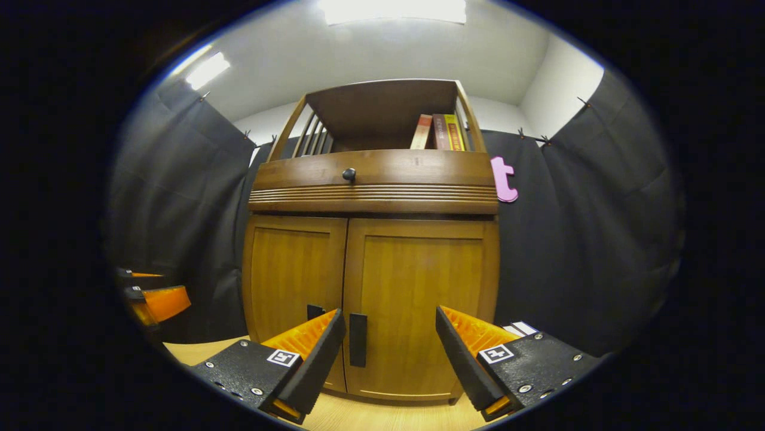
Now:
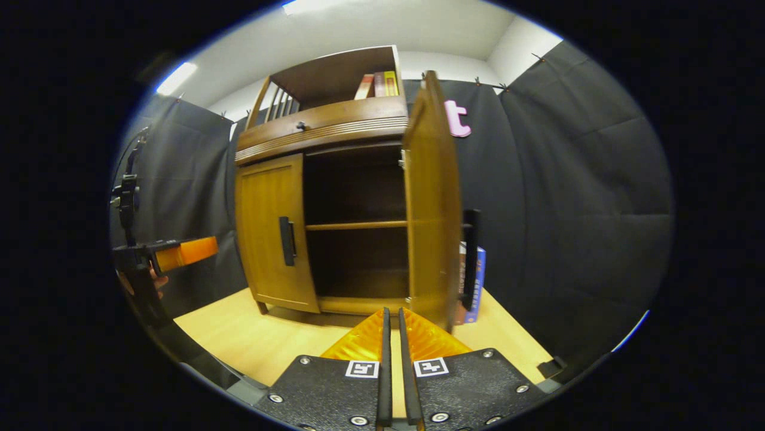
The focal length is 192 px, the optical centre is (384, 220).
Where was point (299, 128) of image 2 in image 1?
[345, 178]
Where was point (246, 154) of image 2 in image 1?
[266, 197]
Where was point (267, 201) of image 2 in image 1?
[288, 273]
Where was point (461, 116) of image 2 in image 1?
[509, 177]
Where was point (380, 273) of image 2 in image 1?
hidden
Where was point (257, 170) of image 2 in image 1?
[277, 225]
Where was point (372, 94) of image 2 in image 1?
[432, 144]
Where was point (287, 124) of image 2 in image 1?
[324, 168]
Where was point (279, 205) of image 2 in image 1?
[306, 282]
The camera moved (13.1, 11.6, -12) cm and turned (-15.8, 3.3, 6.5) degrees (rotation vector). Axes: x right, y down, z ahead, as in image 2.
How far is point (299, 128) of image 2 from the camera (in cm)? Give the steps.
Same point in image 1: (345, 178)
Lens distortion: too large to triangulate
Depth ≈ 44.7 cm
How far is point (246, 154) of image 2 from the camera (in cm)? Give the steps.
Same point in image 1: (266, 197)
Lens distortion: too large to triangulate
Depth ≈ 48.2 cm
